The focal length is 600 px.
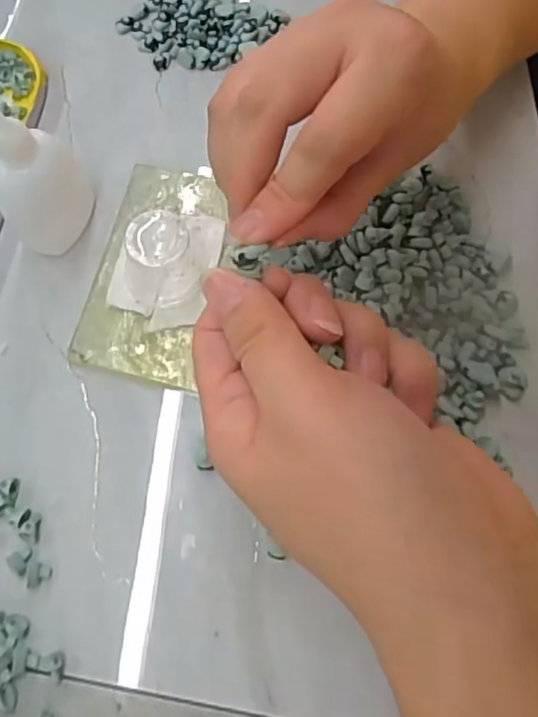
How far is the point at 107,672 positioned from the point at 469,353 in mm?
182

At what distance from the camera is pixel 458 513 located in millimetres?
170

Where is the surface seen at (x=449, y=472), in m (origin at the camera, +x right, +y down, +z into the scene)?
(0.044, 0.024, 0.175)

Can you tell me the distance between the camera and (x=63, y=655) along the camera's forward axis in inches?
9.92

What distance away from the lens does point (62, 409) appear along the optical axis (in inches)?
10.76

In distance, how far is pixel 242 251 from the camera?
0.626ft

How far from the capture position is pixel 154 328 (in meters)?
0.278

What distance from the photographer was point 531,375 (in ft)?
0.927

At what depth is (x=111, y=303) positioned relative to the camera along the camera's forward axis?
27.9 centimetres

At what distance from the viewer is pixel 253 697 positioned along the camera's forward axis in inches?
10.01

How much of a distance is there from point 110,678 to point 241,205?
0.175 m

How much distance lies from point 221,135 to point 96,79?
0.182 m

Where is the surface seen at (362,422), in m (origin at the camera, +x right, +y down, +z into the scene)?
(0.022, 0.013, 0.171)

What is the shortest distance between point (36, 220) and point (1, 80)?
0.381ft

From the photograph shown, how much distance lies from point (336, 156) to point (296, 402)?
0.235 ft

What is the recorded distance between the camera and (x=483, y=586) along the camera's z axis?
167 millimetres

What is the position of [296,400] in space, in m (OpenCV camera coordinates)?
(0.006, 0.008, 0.172)
